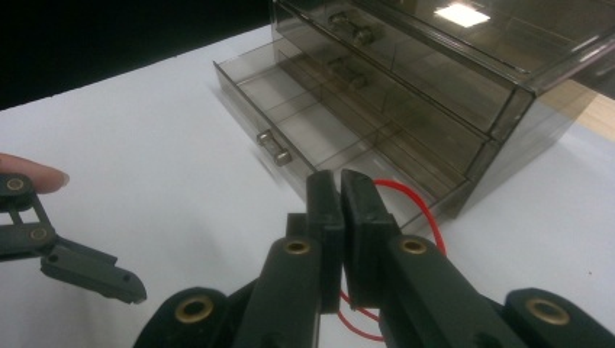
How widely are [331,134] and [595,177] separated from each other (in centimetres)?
20.3

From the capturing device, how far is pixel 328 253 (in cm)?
7.6

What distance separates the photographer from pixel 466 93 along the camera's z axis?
0.16m

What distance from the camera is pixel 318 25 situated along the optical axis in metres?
0.24

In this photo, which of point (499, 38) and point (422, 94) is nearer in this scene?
point (499, 38)

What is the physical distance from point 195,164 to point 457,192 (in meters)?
0.19

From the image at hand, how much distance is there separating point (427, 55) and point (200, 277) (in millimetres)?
187

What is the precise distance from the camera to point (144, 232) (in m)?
0.22

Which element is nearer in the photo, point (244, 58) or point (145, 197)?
point (145, 197)

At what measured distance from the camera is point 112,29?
32.1 cm

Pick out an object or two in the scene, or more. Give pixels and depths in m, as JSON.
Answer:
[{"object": "bottom drawer", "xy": [290, 119], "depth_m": 0.280}]

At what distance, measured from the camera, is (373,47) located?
0.20 meters

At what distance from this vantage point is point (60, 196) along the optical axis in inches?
9.29

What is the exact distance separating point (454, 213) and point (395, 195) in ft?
0.13

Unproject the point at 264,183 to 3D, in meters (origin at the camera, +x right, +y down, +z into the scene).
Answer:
(-0.032, 0.007, 0.240)

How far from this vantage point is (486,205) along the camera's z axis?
224 mm

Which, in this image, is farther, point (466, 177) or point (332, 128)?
point (332, 128)

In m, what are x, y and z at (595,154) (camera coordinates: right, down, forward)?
(0.230, -0.015, 0.250)
